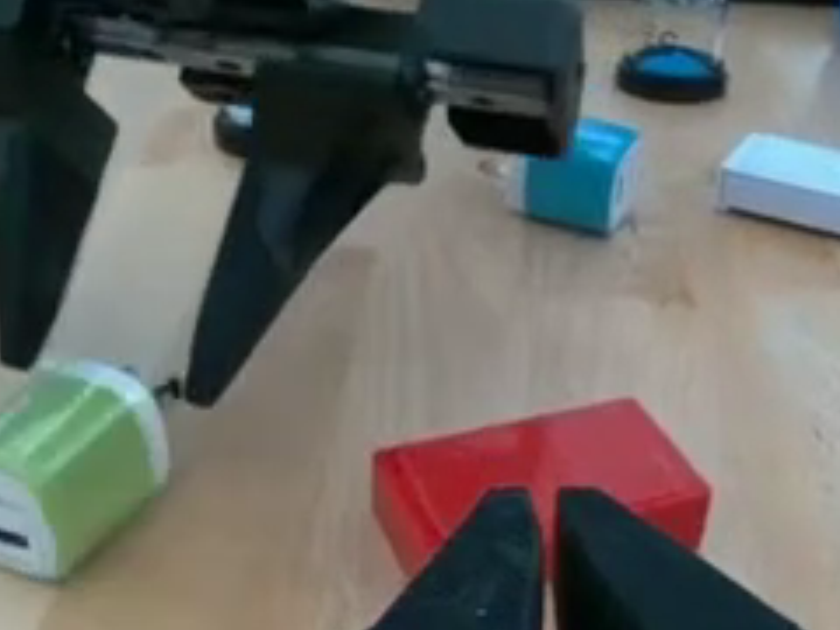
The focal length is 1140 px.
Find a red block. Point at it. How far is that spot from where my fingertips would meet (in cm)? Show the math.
Where the fingertips would meet: at (534, 526), depth ≈ 11.0 cm
Red block: at (603, 449), depth ≈ 23.7 cm
Forward = object depth − fingertip depth = 23.7 − 11.0 = 12.7 cm
Right of the fingertips ≈ 2.6 cm
Down from the fingertips ≈ 0.6 cm
Total distance = √(forward² + right² + down²) = √(12.7² + 2.6² + 0.6²) = 13.0 cm
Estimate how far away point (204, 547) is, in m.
0.23
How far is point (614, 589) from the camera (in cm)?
8.3
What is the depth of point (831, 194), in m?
0.34
